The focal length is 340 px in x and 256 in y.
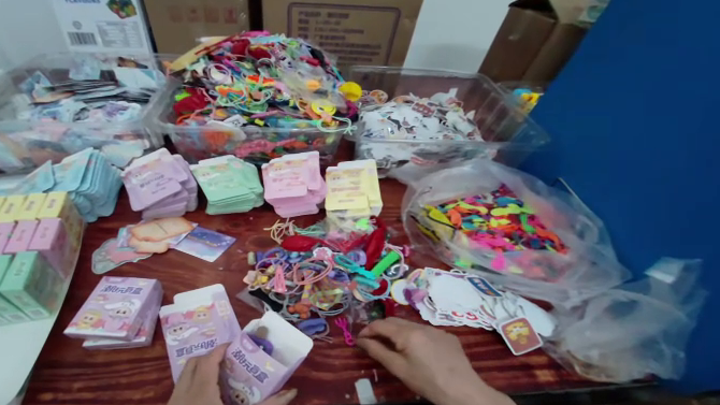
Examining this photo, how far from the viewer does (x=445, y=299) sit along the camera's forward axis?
43.6 cm

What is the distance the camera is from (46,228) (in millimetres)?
345

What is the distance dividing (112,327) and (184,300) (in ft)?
0.294

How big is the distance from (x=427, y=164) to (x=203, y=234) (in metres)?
0.427

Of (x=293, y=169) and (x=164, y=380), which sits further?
(x=293, y=169)

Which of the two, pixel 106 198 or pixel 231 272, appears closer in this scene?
pixel 231 272

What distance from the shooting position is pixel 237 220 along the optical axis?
52.6 centimetres

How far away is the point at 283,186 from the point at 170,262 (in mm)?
220

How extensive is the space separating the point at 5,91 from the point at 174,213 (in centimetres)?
53.9

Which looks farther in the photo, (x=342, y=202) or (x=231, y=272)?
(x=342, y=202)

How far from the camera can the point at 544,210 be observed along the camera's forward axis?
20.90 inches

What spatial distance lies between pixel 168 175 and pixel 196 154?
114 mm

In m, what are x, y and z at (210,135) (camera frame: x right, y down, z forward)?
(-0.251, -0.150, 0.557)

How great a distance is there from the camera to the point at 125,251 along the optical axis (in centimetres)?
43.1

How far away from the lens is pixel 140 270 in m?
0.409

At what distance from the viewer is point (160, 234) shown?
46.6 centimetres

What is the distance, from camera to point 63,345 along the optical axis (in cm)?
30.4

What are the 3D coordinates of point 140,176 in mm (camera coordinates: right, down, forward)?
(-347, -57, 497)

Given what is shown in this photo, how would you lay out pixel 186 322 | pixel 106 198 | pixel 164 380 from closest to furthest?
1. pixel 164 380
2. pixel 186 322
3. pixel 106 198

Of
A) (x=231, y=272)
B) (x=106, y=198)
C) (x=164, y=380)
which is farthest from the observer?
(x=106, y=198)

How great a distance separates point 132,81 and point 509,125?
32.96 inches

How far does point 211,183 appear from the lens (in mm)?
507

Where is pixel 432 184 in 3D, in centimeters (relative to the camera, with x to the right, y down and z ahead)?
(10.0, -3.1, 51.3)
